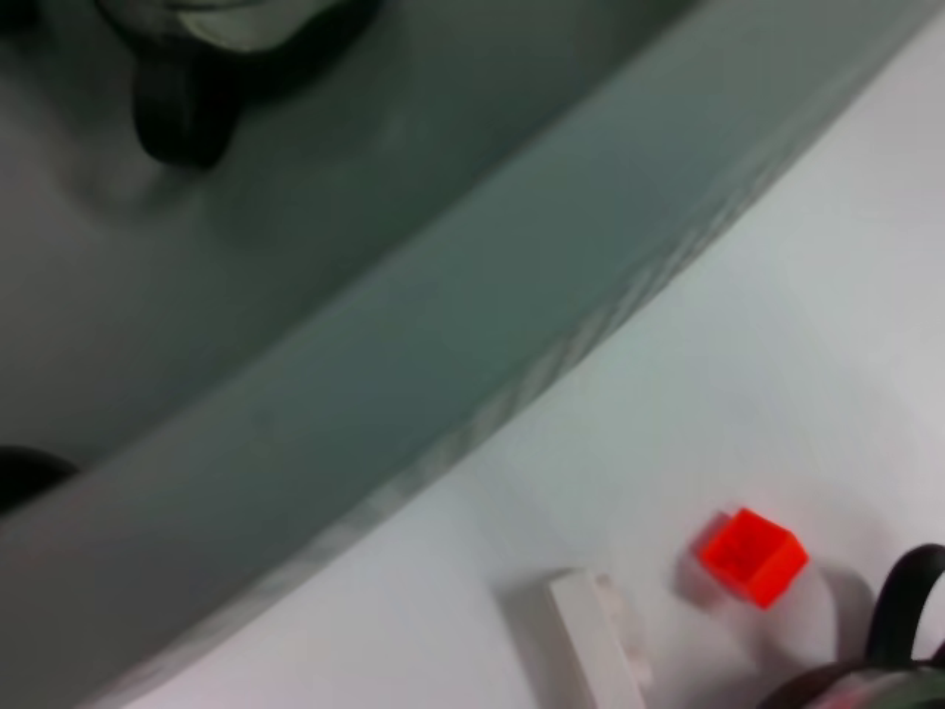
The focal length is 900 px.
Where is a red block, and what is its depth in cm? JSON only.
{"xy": [756, 557], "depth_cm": 19.5}
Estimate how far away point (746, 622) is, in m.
0.204
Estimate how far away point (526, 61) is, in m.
0.227
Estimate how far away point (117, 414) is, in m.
0.207
